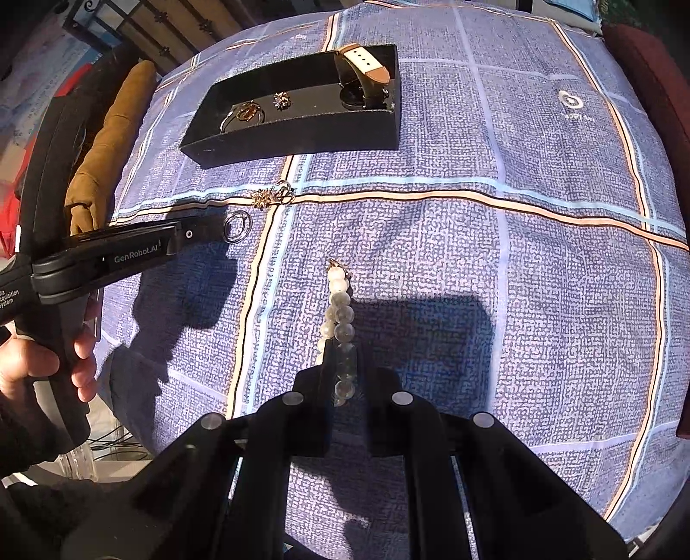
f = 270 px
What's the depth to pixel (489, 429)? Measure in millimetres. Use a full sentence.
The distance from the camera to pixel (489, 429) is 62 mm.

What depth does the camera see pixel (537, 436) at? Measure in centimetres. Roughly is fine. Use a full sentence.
From the viewpoint of this photo, pixel (537, 436) is 11 cm away.

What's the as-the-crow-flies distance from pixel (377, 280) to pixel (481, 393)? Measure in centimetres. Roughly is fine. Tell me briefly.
Straight-line distance, pixel (377, 280) to pixel (481, 393): 9 cm.

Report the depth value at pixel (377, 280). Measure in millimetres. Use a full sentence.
From the lens, pixel (377, 280) is about 156 mm away.

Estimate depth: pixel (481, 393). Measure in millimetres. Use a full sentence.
In camera coordinates, pixel (481, 393) has a depth of 124 mm.

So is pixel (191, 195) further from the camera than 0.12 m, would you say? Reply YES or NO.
YES.

